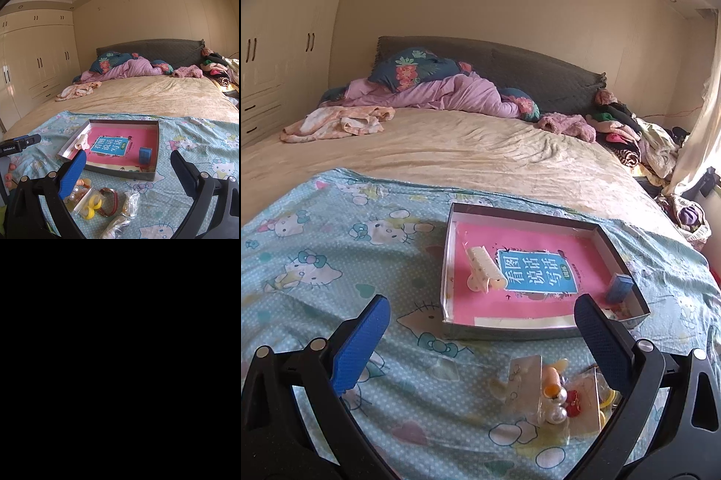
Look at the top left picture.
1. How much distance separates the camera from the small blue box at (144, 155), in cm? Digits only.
27.2
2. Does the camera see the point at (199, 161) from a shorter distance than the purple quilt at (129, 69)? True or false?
true
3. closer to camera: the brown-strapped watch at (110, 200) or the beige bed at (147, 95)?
brown-strapped watch
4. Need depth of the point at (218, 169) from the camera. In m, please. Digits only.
0.193
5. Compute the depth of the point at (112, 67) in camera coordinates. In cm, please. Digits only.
142.7
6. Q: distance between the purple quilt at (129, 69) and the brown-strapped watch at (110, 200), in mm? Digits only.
1497
